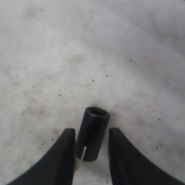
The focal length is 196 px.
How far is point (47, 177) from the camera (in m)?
0.068
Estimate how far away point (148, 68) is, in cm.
13.7
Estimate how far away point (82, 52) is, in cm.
13.7
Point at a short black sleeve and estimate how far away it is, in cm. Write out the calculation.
Location: (93, 132)
Edges: (82, 160), (99, 108)
Apparent size = √((99 − 82)² + (160 − 108)²) = 55 px
Physical size ≈ 3.7 cm
Depth = focal length × physical size ÷ apparent size = 196 × 3.7 ÷ 55 = 13.2 cm
